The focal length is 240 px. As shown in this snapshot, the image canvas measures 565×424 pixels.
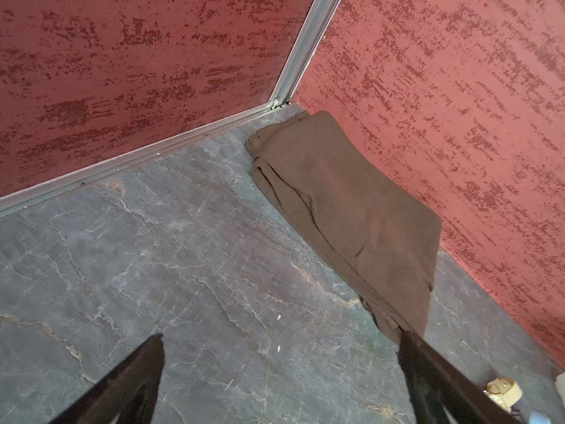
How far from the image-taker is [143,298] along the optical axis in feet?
0.722

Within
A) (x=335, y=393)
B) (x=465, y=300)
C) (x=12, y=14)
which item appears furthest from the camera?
(x=465, y=300)

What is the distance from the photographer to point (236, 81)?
42.0 centimetres

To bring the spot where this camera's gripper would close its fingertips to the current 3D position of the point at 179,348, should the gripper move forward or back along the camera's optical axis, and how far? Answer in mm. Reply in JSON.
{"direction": "forward", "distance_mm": 119}

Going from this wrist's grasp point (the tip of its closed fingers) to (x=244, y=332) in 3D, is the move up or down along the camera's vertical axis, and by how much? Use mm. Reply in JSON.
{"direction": "down", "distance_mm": 65}

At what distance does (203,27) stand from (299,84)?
296 mm

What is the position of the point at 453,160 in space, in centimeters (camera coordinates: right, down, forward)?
(31.9, -9.0, 44.3)

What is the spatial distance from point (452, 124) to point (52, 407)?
590 millimetres

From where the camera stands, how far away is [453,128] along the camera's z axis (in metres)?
0.421

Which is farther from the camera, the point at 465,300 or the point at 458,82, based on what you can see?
the point at 465,300

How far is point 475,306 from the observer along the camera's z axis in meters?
0.448

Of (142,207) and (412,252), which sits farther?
(412,252)

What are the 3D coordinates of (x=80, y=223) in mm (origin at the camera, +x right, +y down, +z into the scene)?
(-192, 10, 227)

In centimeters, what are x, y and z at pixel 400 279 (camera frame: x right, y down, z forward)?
(16.6, 8.8, 33.6)

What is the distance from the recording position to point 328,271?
33.6 cm

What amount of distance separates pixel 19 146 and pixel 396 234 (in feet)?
1.558

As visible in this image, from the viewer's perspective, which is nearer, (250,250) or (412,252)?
(250,250)

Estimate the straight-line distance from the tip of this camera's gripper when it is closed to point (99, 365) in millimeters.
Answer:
179

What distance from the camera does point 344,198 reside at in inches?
14.30

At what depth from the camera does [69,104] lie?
0.774 feet

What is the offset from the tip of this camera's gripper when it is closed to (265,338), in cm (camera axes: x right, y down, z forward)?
(-1.8, 7.3, 15.7)

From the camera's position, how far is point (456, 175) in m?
0.453

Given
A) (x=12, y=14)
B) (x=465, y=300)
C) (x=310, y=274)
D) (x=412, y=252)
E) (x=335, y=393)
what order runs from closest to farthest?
(x=12, y=14) → (x=335, y=393) → (x=310, y=274) → (x=412, y=252) → (x=465, y=300)

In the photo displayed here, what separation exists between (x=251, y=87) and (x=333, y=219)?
1.006ft

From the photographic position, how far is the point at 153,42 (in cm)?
25.6

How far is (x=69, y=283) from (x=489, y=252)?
66.3cm

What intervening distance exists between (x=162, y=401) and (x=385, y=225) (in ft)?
1.138
